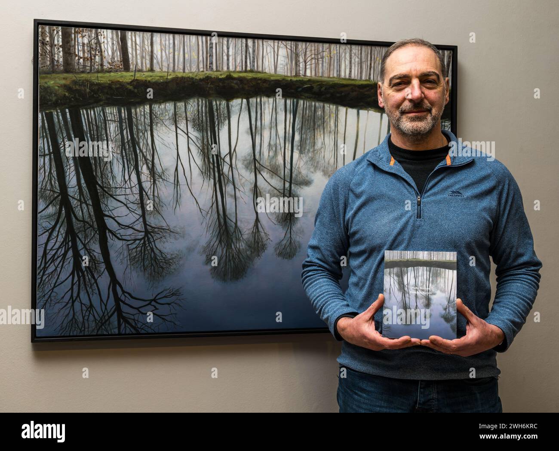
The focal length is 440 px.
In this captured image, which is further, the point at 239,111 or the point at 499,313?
the point at 239,111

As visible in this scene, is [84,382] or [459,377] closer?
[459,377]

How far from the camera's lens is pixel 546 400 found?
61.6 inches

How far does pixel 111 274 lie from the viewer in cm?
135

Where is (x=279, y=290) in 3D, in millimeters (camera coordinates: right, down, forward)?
(-1, 210, 1425)

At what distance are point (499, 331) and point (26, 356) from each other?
1.33 meters

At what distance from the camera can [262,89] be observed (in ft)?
4.63

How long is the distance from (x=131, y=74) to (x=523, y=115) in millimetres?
1339

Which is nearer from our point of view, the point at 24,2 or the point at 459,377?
the point at 459,377

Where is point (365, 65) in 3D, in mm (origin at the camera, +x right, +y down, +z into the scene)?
(284, -528, 1456)

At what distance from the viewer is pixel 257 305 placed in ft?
4.64

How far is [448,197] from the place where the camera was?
1027 millimetres

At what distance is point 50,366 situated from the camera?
136cm

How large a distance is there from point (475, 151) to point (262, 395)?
99 cm

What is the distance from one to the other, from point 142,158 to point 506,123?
1247 millimetres

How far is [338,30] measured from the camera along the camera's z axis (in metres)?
1.47

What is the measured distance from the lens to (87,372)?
4.52 ft

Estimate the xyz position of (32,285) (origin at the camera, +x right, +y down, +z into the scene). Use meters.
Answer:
(-0.74, 0.18, 1.32)

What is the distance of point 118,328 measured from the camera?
4.46 feet

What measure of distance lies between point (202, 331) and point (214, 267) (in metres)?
0.21

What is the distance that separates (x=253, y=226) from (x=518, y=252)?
29.5 inches
